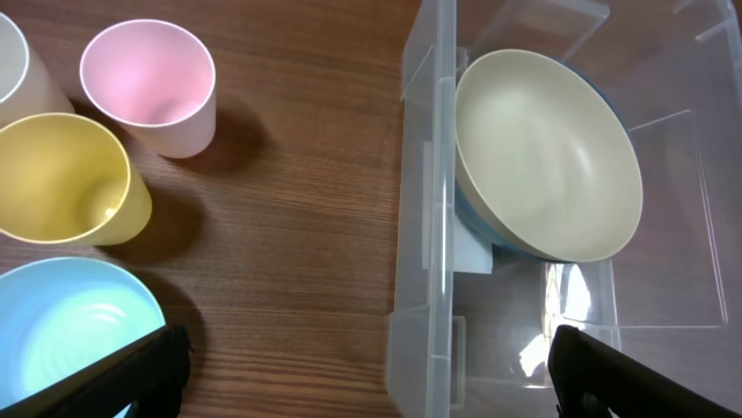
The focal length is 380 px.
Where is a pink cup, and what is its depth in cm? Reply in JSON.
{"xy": [147, 71], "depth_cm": 27.3}
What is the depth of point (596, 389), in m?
0.077
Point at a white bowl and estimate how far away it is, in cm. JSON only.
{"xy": [550, 175], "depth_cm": 37.2}
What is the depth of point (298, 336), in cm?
30.0
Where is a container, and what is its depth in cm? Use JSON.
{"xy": [653, 300], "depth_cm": 35.7}
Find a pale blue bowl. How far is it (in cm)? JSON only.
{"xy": [81, 309], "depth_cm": 26.6}
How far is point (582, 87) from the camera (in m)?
0.366
